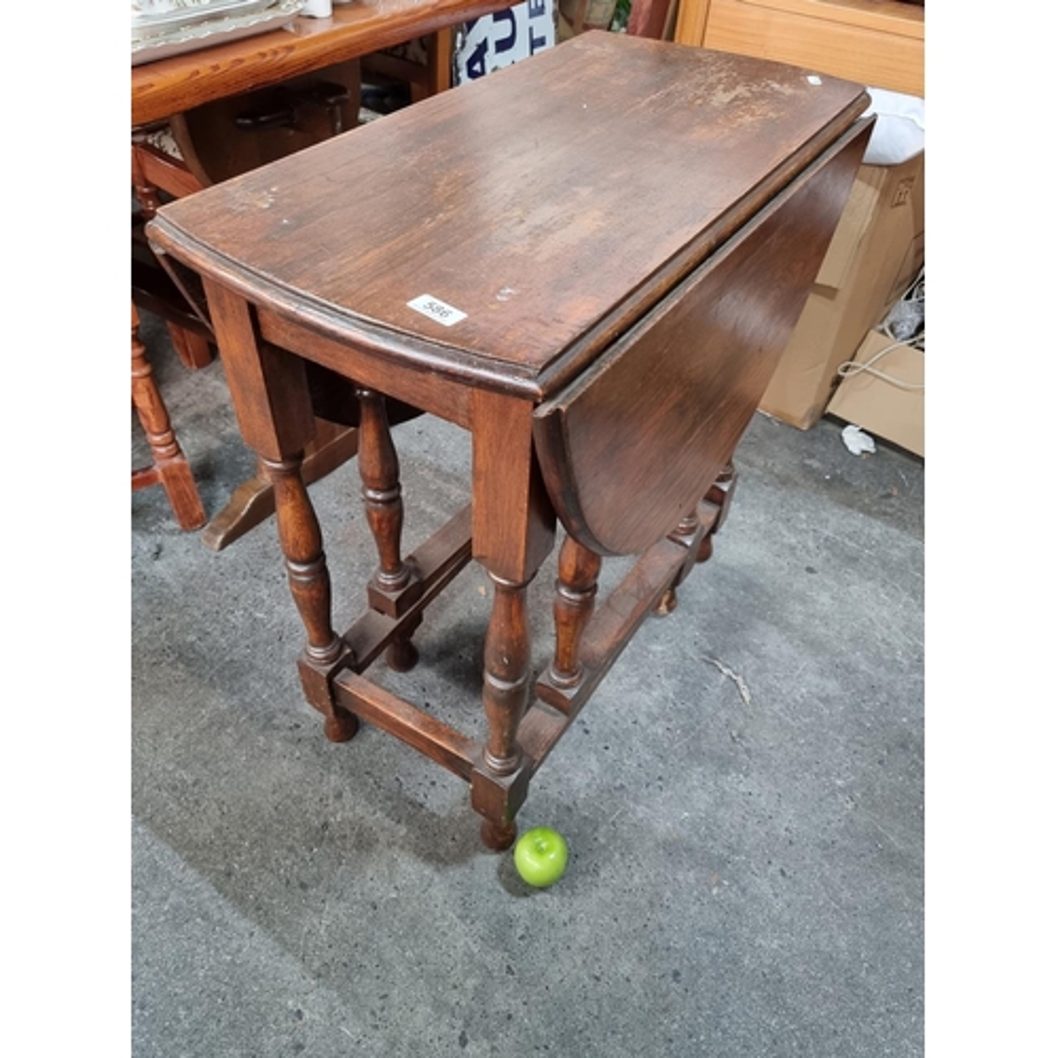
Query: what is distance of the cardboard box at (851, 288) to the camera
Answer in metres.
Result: About 2.204 m.
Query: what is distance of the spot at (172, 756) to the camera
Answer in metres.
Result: About 1.722 m.
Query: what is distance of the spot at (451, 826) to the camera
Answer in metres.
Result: About 1.662 m.
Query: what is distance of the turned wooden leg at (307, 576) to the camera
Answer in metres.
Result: About 1.511 m.
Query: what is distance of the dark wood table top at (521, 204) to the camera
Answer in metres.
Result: About 1.280 m.
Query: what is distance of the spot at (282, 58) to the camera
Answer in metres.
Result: About 1.605 m.
